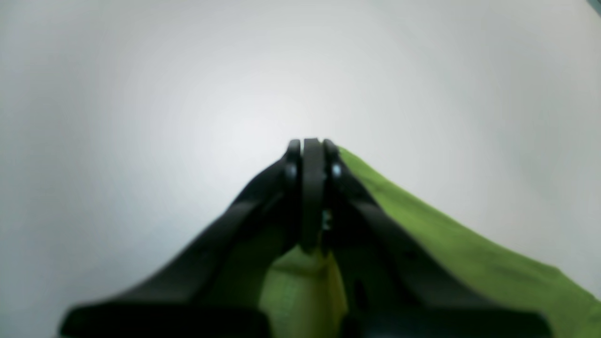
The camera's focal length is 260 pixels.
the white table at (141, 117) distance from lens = 12cm
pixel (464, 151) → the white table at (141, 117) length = 17cm
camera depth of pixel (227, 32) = 14cm
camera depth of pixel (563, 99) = 19cm
